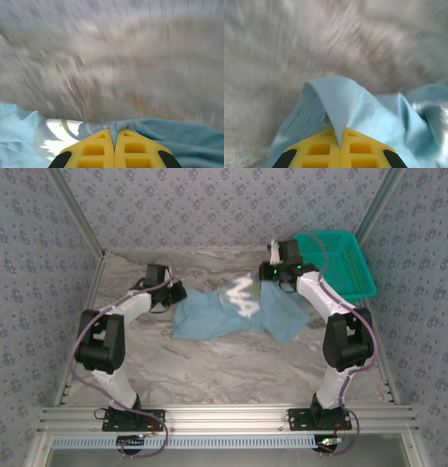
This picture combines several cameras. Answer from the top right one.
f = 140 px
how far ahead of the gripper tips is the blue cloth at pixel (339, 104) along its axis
0.007 metres from the fingertips.
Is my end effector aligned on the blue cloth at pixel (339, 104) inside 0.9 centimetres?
no
